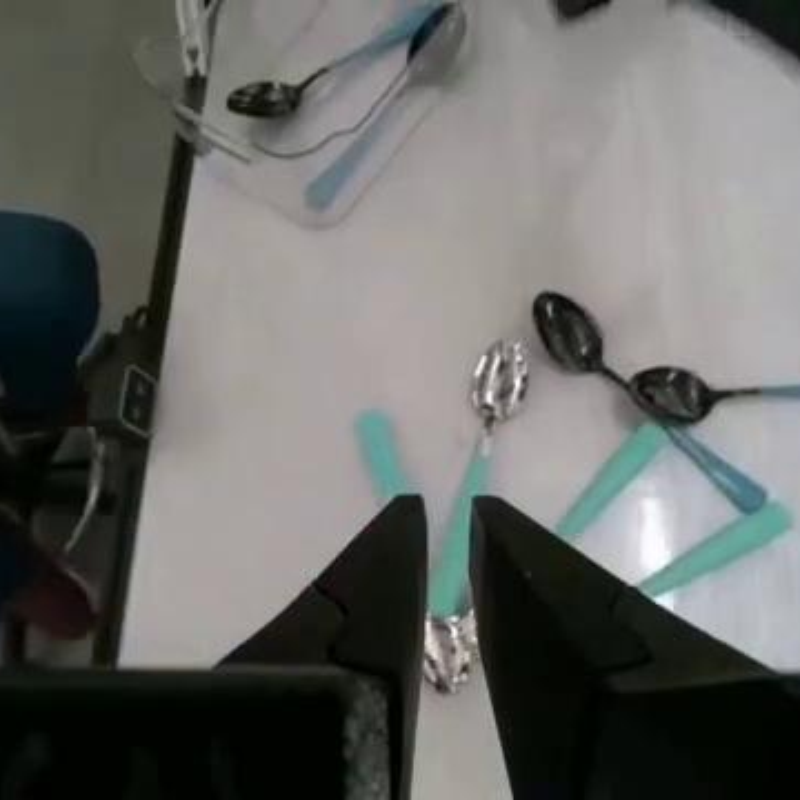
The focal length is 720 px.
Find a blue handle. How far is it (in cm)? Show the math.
Position in the image: (734, 485)
Endpoints: (680, 429), (759, 508)
Size in the image = √((759 − 680)² + (508 − 429)²) = 112 px
True size ≈ 7.1 cm
Depth = focal length × true size / size in the image = 720 × 7.1 / 112 = 45.6 cm
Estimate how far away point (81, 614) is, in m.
1.111
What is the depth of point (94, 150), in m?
1.586
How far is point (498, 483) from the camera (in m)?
0.497
